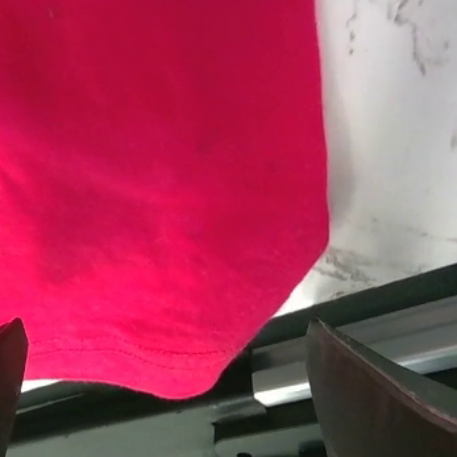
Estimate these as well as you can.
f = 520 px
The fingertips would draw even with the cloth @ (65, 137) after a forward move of 0.016m.
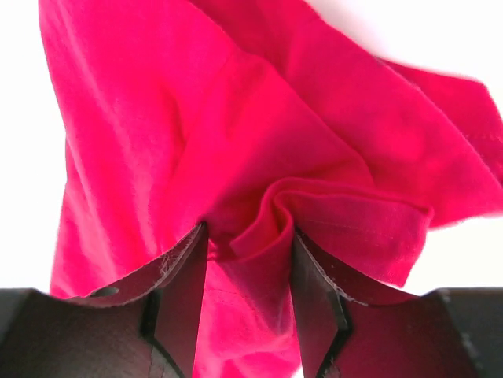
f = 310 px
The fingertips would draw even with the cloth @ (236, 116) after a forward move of 0.029m.
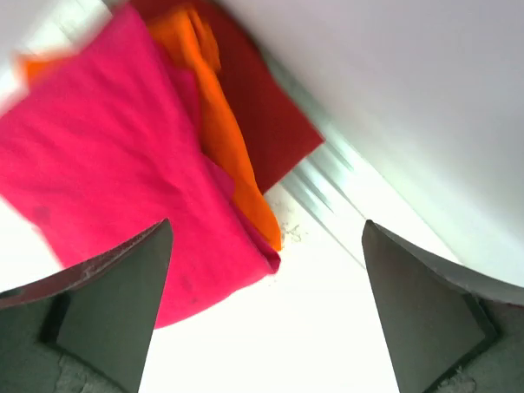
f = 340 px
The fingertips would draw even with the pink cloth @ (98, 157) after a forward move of 0.101m.
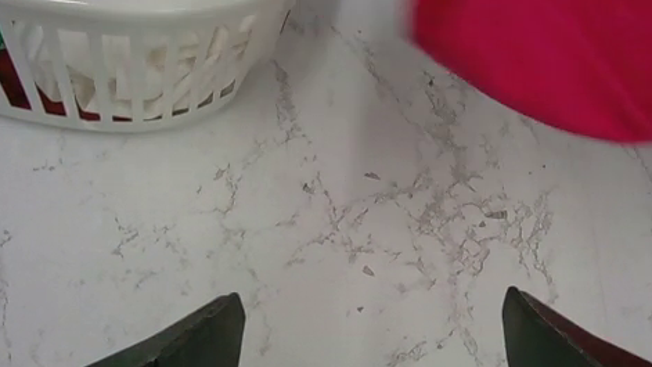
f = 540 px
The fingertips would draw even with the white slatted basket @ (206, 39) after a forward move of 0.233m.
